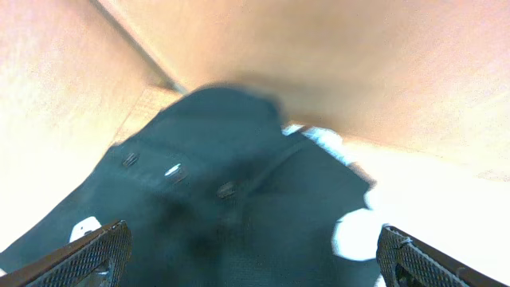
Q: Would a 0.036 m advance of the TCP along its approach vector fall short of the fabric at column 231, row 218? Return a boolean.
A: True
Q: what's the side-to-side gap from the fingers to the fabric at column 231, row 218
A: Left: 0.014 m.
